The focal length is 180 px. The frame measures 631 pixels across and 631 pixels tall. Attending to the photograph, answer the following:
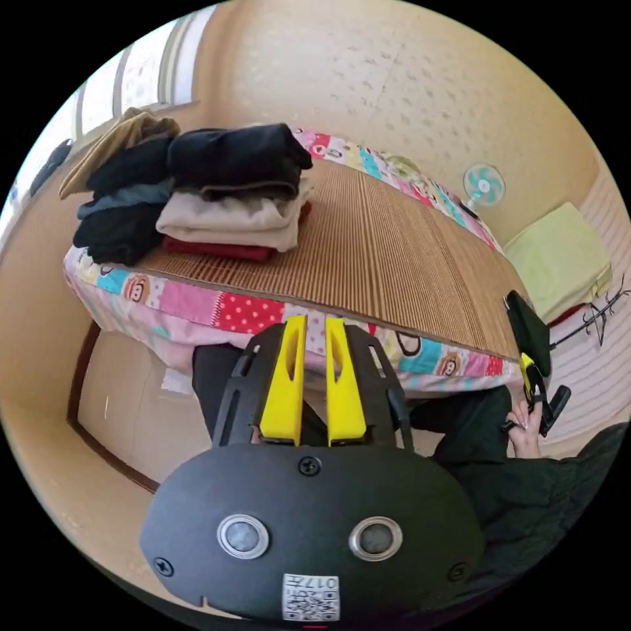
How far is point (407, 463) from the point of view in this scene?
45mm

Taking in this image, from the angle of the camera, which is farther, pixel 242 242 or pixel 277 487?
pixel 242 242

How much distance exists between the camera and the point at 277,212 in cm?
20.9

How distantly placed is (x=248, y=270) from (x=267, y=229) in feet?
0.265

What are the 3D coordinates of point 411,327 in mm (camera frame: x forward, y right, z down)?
(327, 172, 8)

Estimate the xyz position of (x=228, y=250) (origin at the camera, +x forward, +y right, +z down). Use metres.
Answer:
(0.252, -0.141, -0.113)

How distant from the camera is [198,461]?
1.67 inches

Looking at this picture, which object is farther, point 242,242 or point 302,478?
point 242,242

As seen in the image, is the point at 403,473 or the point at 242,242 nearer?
the point at 403,473

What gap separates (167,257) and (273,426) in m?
0.337

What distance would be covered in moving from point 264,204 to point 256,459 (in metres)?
0.260

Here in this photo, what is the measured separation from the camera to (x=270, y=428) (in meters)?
0.061

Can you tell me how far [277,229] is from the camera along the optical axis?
0.231 metres

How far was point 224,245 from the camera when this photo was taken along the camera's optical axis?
9.72 inches

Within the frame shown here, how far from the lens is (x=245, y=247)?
25.4 centimetres

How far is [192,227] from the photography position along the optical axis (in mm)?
200

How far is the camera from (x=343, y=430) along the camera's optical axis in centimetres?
6.2

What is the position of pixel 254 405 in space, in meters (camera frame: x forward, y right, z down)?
(0.068, -0.027, 0.033)

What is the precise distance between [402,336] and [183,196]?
0.417 metres

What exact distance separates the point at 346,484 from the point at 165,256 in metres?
0.376
